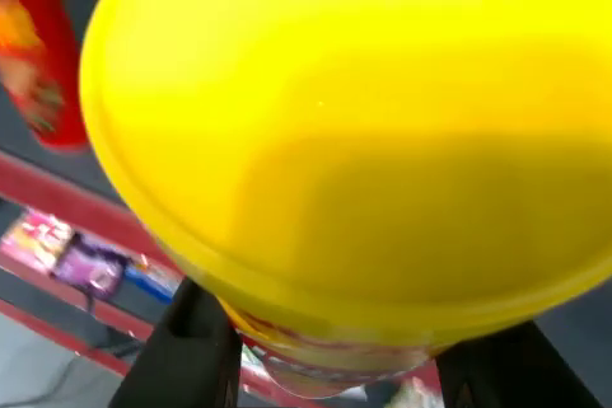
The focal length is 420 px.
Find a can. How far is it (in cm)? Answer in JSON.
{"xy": [20, 29], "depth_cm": 27.4}
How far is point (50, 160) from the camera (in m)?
0.37
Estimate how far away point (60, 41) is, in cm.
29.8
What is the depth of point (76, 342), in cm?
107.4
